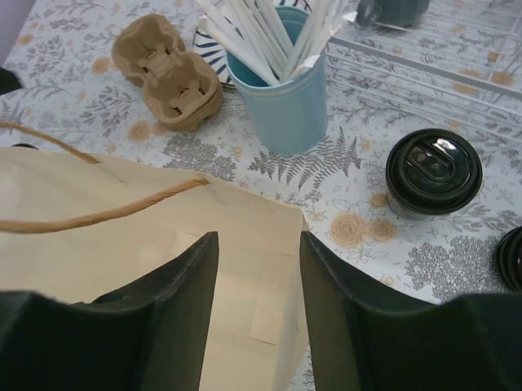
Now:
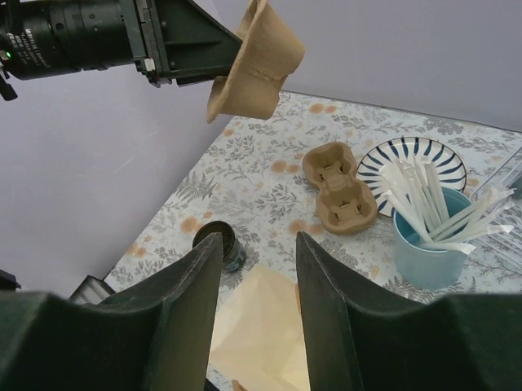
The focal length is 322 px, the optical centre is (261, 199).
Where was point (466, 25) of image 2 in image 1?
out of view
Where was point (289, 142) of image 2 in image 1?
[108, 33]
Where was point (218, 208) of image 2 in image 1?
[35, 139]
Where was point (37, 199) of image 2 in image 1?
out of view
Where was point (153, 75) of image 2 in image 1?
moved
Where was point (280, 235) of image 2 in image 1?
[121, 146]
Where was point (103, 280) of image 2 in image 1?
out of view
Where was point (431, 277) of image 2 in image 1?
[293, 133]
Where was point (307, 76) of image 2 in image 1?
out of view
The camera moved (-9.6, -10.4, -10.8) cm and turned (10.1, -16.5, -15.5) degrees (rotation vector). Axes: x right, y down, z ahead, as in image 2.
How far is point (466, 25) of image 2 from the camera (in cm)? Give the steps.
Same point in image 1: out of view, so can't triangulate
Depth by eye ≈ 54.6 cm
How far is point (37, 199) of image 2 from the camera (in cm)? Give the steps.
Same point in image 1: out of view, so can't triangulate
Depth by eye ≈ 65.6 cm
